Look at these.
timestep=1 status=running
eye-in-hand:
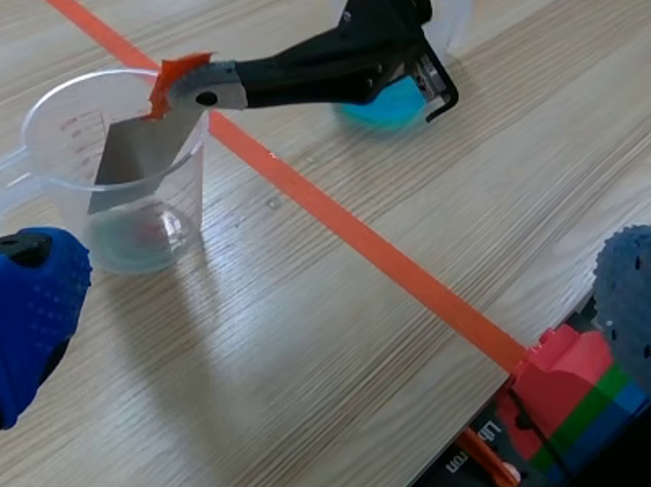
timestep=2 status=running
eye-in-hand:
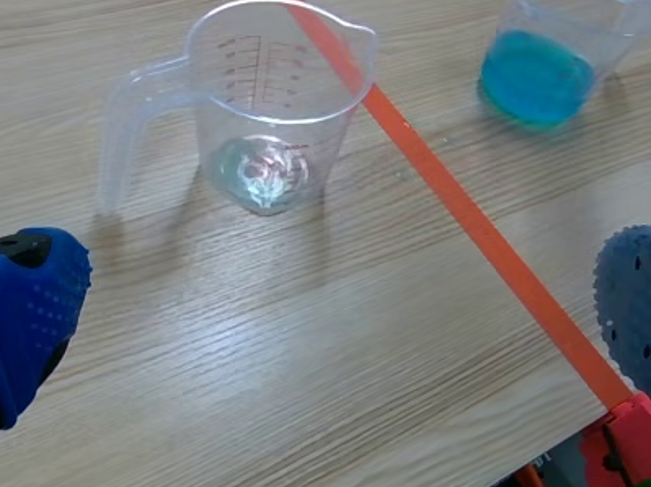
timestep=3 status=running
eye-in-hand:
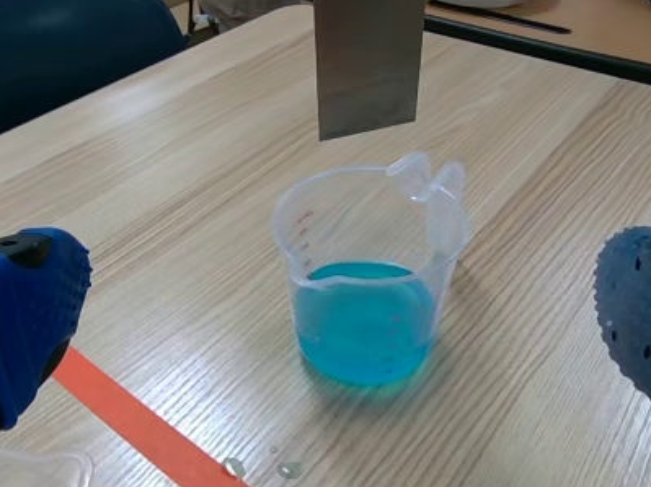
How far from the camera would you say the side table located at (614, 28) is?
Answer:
0.709 m.
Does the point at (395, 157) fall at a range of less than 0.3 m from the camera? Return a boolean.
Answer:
False
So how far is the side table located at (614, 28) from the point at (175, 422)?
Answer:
0.640 m.
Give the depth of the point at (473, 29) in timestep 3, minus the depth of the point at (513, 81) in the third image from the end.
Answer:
0.187 m.
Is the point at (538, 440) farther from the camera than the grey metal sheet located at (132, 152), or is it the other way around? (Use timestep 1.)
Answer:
The point at (538, 440).
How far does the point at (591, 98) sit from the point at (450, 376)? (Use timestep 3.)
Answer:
0.361 m.
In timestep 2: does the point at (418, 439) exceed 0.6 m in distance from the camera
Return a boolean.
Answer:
False
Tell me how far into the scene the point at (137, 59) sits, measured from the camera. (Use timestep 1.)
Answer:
0.505 m.
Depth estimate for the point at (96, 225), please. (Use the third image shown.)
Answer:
0.456 m.
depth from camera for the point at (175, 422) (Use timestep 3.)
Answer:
0.325 m.
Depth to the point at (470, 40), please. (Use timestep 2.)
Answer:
0.507 m.
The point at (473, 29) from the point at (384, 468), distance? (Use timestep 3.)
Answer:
0.554 m.
